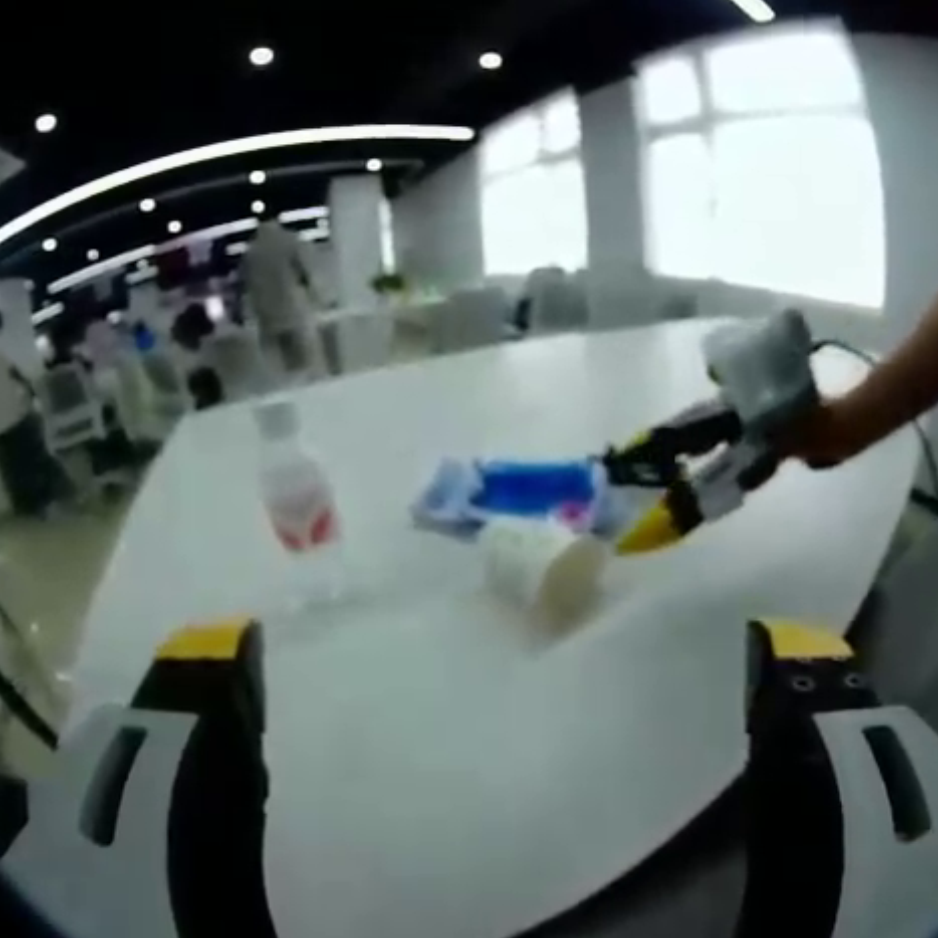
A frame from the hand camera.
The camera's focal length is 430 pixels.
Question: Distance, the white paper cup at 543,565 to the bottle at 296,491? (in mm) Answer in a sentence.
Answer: The actual distance between the white paper cup at 543,565 and the bottle at 296,491 is close to 185 millimetres.

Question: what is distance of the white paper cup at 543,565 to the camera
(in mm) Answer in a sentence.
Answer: The camera sees the white paper cup at 543,565 at a depth of 286 millimetres.

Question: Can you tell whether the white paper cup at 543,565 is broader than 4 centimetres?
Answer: Yes

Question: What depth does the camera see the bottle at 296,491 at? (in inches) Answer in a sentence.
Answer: From the viewpoint of this photo, the bottle at 296,491 is 11.3 inches away.

